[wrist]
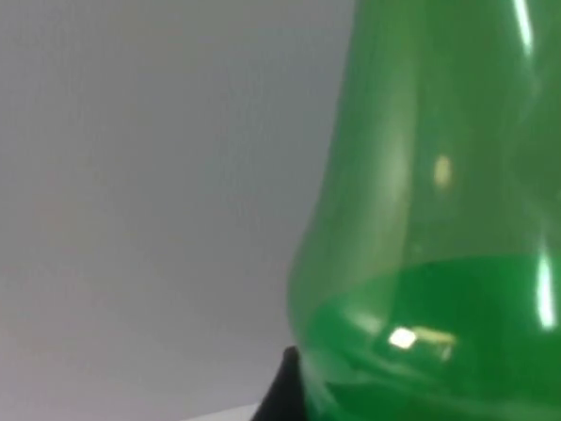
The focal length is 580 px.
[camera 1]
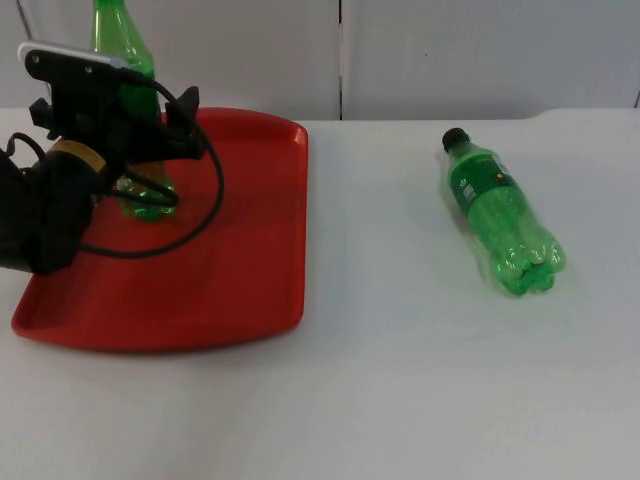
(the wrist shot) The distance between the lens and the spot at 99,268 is 0.28 meters.
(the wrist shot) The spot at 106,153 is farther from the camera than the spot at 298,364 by 0.16 meters.
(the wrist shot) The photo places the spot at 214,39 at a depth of 0.26 meters.
